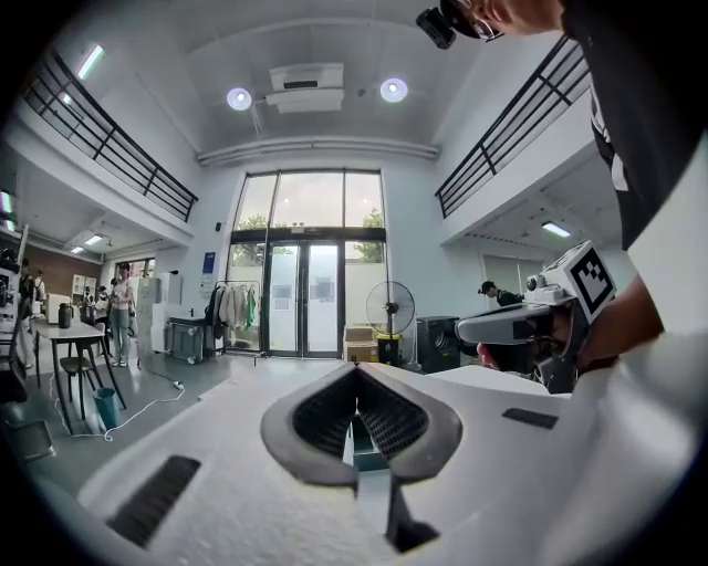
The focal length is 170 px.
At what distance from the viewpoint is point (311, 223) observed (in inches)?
139.31

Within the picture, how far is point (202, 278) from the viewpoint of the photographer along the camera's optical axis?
9.298ft

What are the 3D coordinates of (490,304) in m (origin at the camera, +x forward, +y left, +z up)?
(3.367, -3.303, -0.577)

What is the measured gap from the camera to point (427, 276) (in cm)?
334.0

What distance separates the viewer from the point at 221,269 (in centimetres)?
299.0

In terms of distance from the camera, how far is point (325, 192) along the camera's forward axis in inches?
146.07

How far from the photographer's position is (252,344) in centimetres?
314.1

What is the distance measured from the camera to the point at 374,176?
3.913 m

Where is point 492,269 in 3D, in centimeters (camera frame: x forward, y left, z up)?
(354.5, -354.0, 29.8)

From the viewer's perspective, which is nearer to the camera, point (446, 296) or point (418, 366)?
point (418, 366)

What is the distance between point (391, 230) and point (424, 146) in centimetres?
248.9

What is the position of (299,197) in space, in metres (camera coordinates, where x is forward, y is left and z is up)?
(3.637, 1.306, 1.996)

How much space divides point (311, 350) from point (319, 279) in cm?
148.5

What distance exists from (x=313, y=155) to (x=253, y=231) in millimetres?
2381

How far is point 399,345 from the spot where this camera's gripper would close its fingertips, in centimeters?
309.4

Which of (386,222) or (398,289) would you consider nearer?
(398,289)

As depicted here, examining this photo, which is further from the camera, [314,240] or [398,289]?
[314,240]

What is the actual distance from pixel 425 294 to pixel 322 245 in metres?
2.395

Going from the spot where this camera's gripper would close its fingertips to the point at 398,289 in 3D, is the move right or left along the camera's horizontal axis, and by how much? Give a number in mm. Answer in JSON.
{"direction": "right", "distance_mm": 689}

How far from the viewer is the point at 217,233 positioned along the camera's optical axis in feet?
9.892

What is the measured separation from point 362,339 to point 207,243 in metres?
3.863

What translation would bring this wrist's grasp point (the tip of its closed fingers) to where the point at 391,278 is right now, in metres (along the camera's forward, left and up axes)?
(3.194, -0.734, 0.110)

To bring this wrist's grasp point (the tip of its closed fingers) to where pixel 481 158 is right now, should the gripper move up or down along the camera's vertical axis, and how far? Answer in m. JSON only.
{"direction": "up", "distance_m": 2.165}

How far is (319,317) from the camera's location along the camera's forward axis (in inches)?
129.73

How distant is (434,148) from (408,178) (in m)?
1.091
